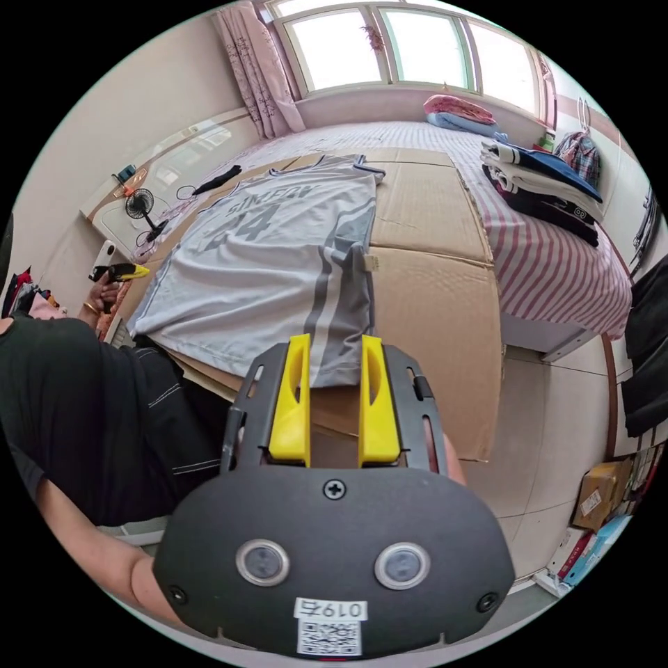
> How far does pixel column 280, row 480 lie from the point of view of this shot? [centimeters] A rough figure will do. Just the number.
5
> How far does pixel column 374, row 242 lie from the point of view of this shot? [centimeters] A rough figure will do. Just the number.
34
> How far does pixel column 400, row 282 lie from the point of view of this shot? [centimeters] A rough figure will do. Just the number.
29
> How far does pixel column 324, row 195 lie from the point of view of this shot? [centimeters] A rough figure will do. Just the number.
46
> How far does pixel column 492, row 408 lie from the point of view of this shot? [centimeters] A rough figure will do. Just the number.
20
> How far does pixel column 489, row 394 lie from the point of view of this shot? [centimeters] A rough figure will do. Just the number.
21
